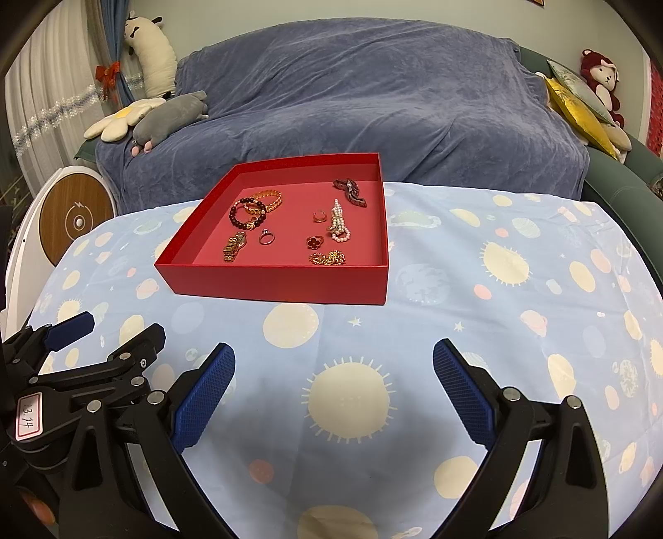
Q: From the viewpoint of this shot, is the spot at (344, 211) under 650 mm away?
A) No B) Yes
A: B)
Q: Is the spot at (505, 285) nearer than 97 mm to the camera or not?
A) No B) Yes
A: A)
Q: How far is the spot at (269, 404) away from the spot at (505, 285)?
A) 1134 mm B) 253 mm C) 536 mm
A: B)
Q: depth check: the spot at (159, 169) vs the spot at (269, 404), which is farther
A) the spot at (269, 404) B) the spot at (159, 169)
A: B)
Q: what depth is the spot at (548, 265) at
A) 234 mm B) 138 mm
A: A)
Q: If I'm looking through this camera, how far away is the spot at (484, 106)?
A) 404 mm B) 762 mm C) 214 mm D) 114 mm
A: B)
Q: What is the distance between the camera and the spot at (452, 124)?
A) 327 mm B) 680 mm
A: B)
